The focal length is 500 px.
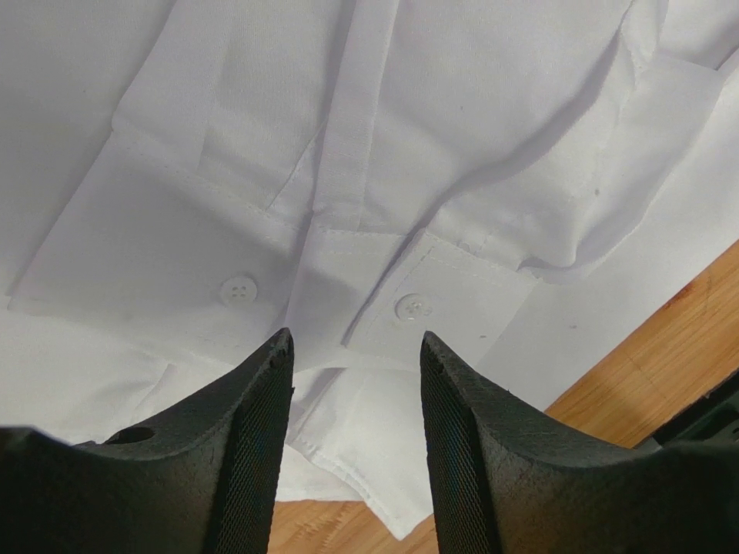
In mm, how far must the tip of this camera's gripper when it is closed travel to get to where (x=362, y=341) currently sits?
52

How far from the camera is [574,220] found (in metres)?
0.195

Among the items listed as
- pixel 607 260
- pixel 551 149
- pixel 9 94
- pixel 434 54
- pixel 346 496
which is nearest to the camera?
pixel 9 94

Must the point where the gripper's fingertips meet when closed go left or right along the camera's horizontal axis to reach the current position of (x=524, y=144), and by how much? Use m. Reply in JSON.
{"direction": "right", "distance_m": 0.058}

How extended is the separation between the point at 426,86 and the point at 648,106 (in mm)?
84

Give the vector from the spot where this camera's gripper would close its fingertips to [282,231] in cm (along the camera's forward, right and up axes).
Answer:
(1.7, -2.5, 3.5)

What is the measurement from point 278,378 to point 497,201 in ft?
0.356

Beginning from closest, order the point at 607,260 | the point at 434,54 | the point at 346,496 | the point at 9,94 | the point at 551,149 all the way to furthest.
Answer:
the point at 9,94 < the point at 434,54 < the point at 551,149 < the point at 607,260 < the point at 346,496

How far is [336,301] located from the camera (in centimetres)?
18.7

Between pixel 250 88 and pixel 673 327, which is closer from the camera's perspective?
pixel 250 88

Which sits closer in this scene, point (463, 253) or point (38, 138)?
point (38, 138)

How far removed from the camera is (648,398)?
0.311m

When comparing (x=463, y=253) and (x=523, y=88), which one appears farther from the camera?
(x=463, y=253)

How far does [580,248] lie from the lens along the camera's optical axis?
0.684 feet

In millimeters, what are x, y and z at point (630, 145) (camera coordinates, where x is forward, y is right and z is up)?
(185, 95, 48)

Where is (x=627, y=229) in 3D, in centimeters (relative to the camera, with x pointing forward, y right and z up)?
(20.3, 10.4, 1.9)

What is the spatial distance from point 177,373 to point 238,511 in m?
0.121

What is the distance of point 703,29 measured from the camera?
17.0cm

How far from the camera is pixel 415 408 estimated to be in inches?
9.47

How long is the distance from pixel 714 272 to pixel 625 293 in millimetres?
55

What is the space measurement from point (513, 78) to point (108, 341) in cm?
16.1

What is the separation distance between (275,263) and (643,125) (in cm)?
14.1

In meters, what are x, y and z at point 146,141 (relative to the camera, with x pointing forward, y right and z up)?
(0.137, -0.062, 0.037)

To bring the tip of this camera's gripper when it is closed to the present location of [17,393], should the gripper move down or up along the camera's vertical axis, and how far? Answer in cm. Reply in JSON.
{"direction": "down", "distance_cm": 2.0}

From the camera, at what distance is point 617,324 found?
0.830 ft

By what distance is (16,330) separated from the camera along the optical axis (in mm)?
157

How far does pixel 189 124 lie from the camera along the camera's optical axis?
0.138 m
